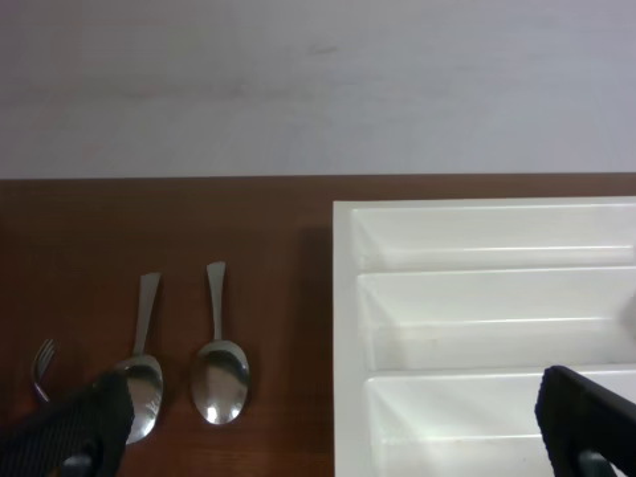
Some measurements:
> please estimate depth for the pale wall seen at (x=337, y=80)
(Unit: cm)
56.5 centimetres
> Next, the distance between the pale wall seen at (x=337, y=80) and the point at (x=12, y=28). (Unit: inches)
16.6 inches
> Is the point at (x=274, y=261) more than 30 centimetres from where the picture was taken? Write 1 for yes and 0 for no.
1
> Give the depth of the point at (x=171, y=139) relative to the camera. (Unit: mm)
622 millimetres
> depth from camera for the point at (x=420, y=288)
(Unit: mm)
339 millimetres
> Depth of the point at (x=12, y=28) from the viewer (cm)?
56.6 centimetres
